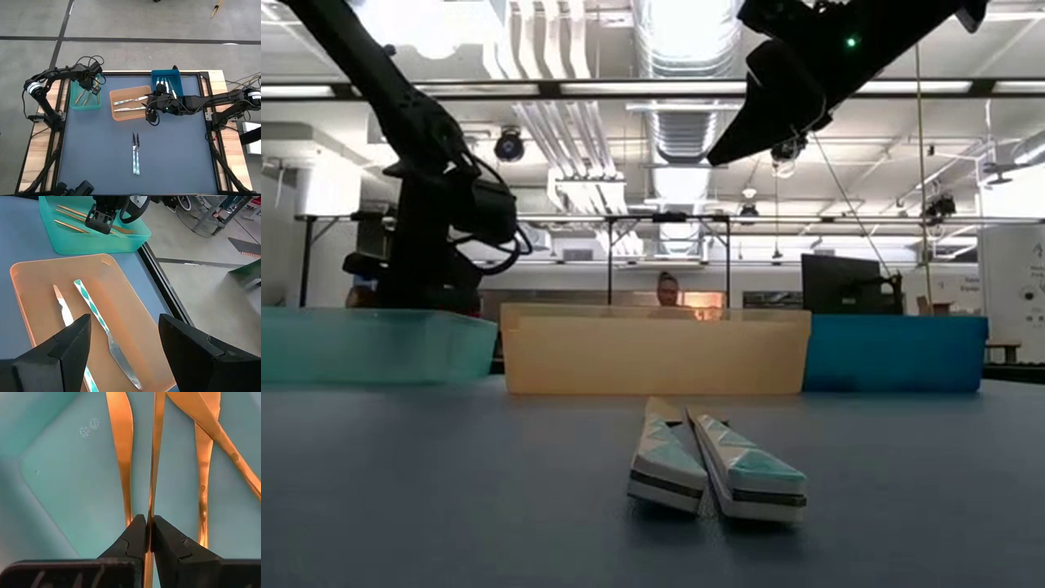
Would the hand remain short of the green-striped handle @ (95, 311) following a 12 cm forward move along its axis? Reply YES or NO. YES.
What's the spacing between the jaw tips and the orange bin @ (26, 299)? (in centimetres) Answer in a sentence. The gap from the gripper tips to the orange bin @ (26, 299) is around 25.0 cm.
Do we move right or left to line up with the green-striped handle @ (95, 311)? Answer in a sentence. The lateral correction needed for the green-striped handle @ (95, 311) is to the left.
